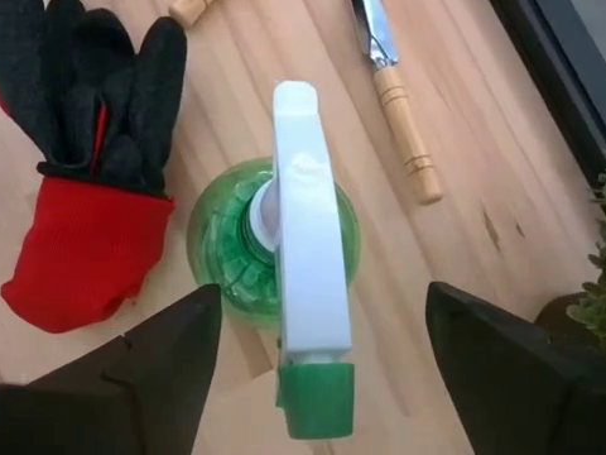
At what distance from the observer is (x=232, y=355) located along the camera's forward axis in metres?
0.23

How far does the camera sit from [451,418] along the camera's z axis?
0.814ft

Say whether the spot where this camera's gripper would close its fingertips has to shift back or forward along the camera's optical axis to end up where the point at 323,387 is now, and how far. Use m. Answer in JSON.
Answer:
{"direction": "back", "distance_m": 0.030}

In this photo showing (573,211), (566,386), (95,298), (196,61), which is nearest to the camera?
(566,386)

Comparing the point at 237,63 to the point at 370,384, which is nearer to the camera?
the point at 370,384

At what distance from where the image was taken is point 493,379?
0.08 metres

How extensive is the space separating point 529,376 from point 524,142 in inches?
10.33

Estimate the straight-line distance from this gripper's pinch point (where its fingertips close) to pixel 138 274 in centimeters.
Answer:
13.0

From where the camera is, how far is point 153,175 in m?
0.20

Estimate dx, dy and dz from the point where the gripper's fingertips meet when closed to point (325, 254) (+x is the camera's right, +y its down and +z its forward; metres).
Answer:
(-0.002, -0.014, -0.025)

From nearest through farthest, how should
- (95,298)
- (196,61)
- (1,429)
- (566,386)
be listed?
(1,429), (566,386), (95,298), (196,61)

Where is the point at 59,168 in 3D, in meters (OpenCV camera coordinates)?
(-0.110, -0.027, 0.179)

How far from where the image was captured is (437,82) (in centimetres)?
28.6

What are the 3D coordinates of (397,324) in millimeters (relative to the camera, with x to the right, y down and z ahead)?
(58, 59, 253)

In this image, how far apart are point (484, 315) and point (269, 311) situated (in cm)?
11.4

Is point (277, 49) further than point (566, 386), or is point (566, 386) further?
point (277, 49)

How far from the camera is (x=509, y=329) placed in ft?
0.26

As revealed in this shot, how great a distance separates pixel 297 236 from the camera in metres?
0.09

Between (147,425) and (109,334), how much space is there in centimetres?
19.0

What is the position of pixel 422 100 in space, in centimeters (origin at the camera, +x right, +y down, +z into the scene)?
(8.1, -8.7, 28.2)

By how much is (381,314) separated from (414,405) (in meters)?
0.06

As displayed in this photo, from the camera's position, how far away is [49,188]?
0.18 meters

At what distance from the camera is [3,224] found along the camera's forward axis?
8.91 inches

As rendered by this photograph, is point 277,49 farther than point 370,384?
Yes

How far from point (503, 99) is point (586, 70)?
0.06 metres

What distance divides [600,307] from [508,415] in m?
0.12

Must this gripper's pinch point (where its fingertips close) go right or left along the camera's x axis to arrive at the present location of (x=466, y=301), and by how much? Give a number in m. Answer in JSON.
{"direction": "right", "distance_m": 0.030}
